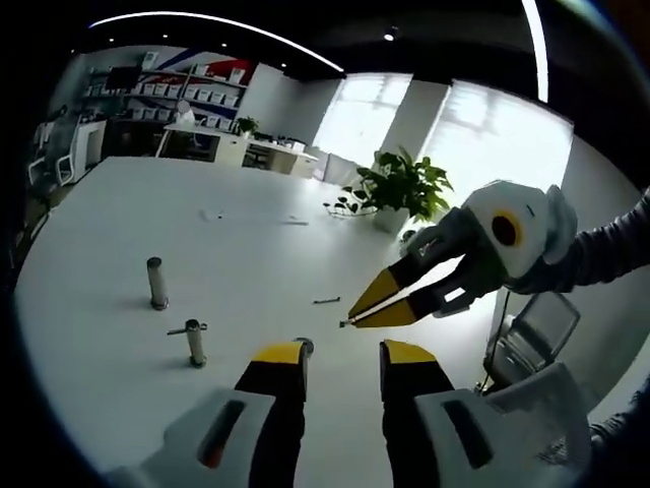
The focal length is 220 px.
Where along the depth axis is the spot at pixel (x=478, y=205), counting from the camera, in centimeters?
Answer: Roughly 13.0 cm from the viewpoint.
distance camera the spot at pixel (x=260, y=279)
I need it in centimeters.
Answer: Close to 32.7 cm.
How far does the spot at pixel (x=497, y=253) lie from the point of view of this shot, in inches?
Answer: 5.1 in from the camera.
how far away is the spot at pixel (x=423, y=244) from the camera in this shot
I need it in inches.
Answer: Close to 6.5 in.
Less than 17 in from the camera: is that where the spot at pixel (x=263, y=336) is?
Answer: Yes.
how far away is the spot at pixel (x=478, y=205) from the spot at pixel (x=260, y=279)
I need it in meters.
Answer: roughly 0.311 m
